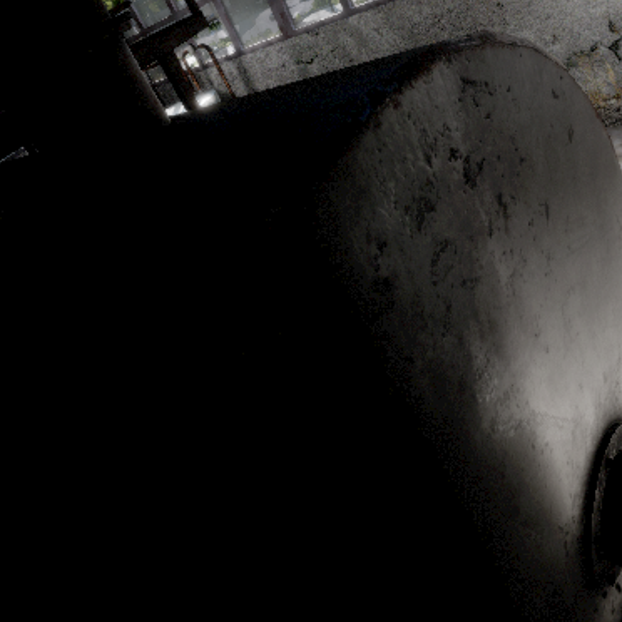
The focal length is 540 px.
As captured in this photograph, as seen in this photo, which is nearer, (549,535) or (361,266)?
(361,266)

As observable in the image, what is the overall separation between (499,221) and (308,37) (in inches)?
339

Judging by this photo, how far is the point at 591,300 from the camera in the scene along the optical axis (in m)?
2.78

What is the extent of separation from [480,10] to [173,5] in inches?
253

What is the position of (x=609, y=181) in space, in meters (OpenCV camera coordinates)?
(1.51, -0.69, 2.86)

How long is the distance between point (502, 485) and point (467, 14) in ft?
24.5

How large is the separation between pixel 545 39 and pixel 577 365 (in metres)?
6.38

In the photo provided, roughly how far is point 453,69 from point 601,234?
5.18ft

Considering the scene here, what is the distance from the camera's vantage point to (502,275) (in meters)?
2.03

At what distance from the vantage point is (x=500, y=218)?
1.98m

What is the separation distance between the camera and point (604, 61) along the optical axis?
7.16 metres

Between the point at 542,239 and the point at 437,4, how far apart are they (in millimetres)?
6915

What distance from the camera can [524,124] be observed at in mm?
2055

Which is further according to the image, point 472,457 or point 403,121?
point 472,457

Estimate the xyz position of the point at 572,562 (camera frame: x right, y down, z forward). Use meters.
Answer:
(1.21, 1.16, 2.86)

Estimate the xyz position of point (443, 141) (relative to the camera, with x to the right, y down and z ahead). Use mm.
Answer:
(400, -530, 1642)

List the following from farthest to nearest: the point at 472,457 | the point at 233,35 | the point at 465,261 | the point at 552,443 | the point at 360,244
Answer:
the point at 233,35 > the point at 552,443 > the point at 472,457 > the point at 465,261 > the point at 360,244

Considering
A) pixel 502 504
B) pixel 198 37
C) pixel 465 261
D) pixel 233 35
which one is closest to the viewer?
pixel 465 261

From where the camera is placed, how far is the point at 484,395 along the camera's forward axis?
6.57ft

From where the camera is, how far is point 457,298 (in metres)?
1.80

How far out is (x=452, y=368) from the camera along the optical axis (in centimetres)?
181

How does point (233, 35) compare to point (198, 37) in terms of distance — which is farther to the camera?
point (198, 37)

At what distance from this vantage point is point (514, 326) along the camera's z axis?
2141mm
